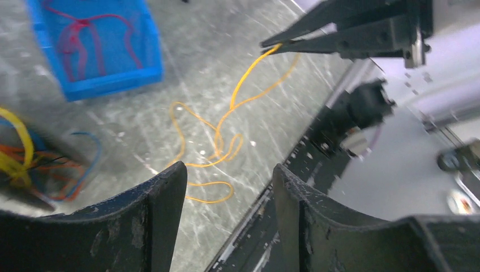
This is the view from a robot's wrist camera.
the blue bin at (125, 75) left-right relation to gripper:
left
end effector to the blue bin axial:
240 mm
